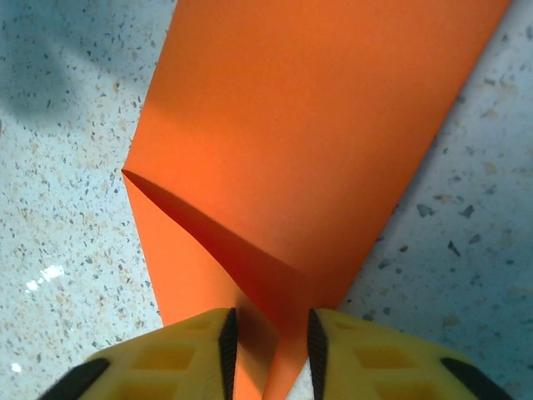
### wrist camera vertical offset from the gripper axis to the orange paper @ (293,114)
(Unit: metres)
Approximately 0.05 meters up.

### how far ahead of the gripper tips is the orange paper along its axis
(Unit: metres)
0.03 meters in the pointing direction.

